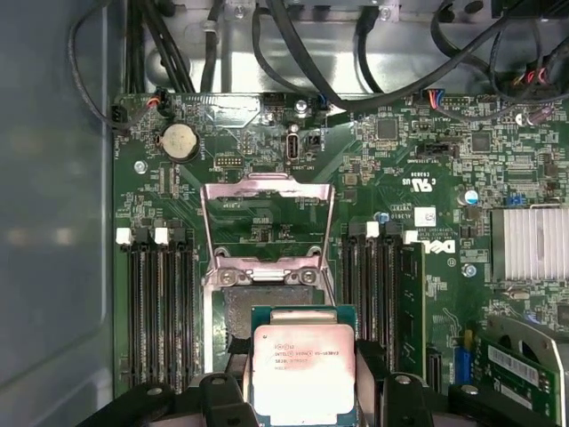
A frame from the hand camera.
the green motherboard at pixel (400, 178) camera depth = 21.4 cm
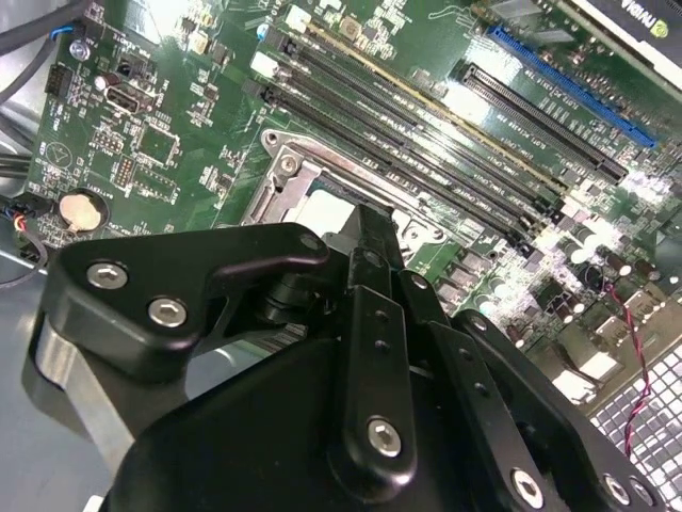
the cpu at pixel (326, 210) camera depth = 20.5 cm
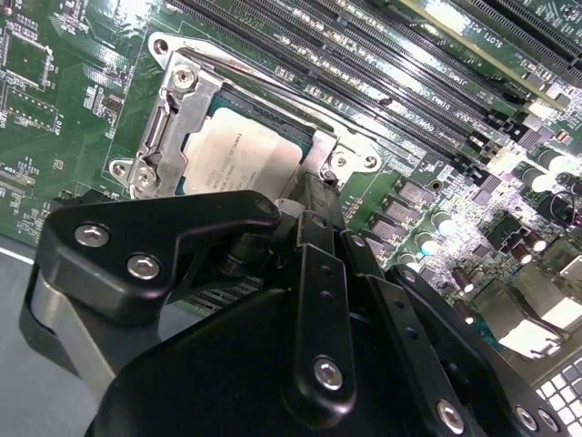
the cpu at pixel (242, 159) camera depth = 14.9 cm
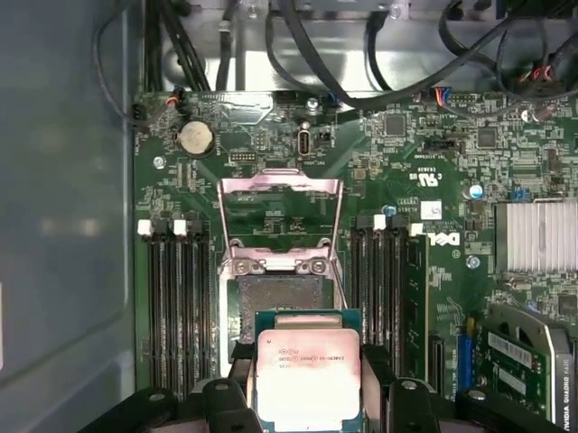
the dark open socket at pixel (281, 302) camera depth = 22.2 cm
